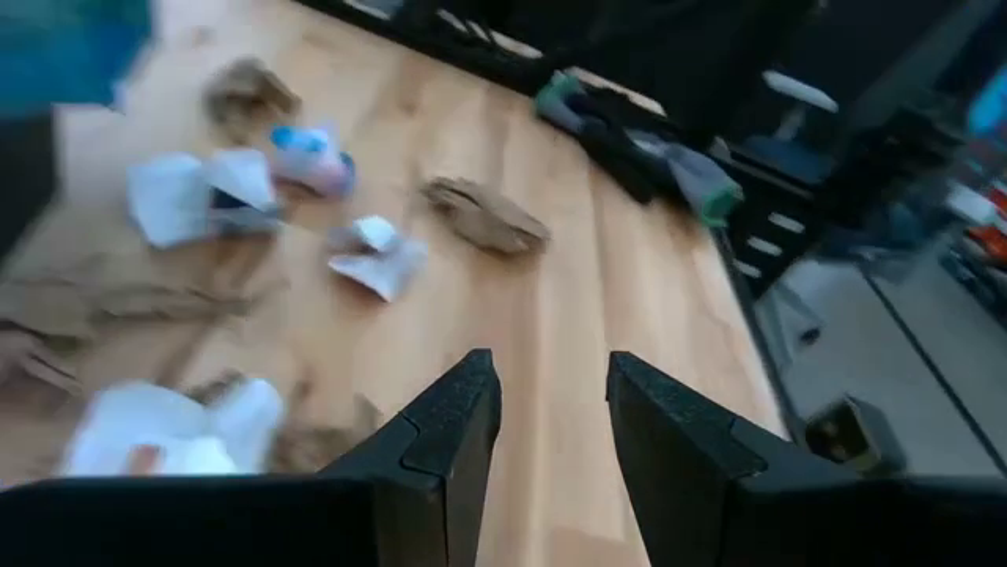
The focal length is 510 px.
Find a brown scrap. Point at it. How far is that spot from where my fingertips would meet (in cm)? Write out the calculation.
Where the fingertips would meet: at (555, 377), depth ≈ 11.0 cm
Brown scrap: at (483, 214), depth ≈ 36.5 cm
Forward = object depth - fingertip depth = 36.5 - 11.0 = 25.5 cm
Right of the fingertips ≈ -2.7 cm
Down from the fingertips ≈ -7.1 cm
Straight-line distance = sqrt(forward^2 + right^2 + down^2) = sqrt(25.5^2 + (-2.7)^2 + (-7.1)^2) = 26.6 cm
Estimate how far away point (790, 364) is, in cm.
185.0
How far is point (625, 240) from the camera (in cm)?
46.0
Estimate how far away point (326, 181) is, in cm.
33.4
